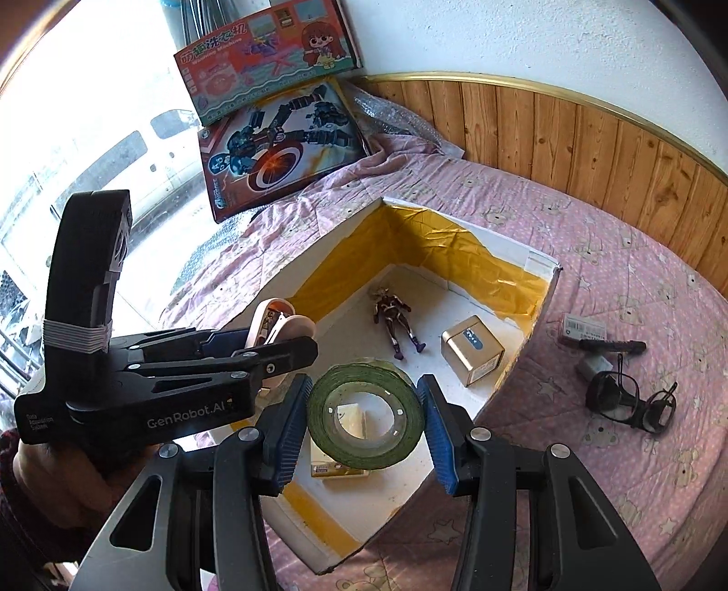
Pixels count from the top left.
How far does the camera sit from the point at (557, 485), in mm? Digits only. 50
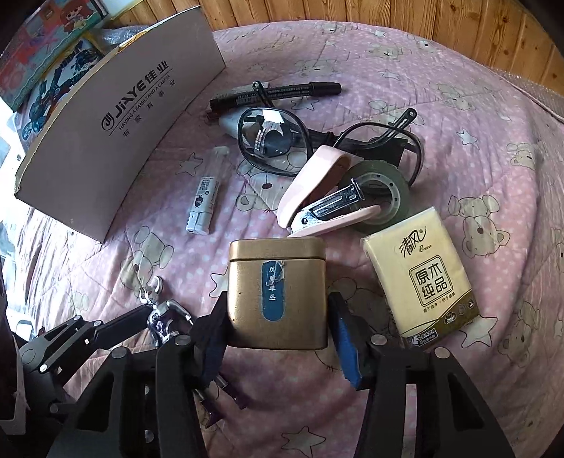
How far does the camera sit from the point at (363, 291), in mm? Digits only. 130
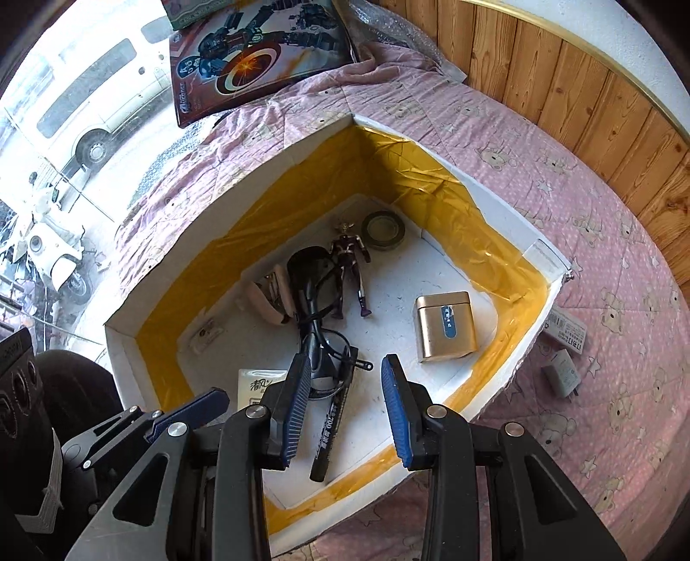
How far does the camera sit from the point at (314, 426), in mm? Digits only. 227
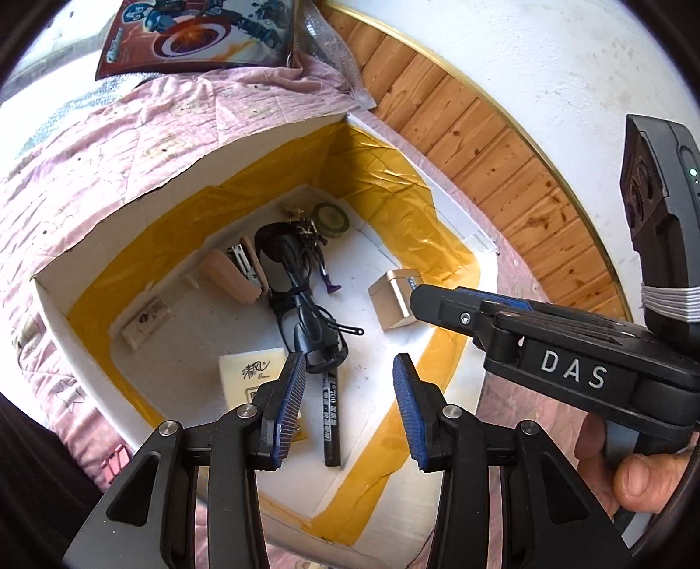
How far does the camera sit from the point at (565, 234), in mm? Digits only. 501
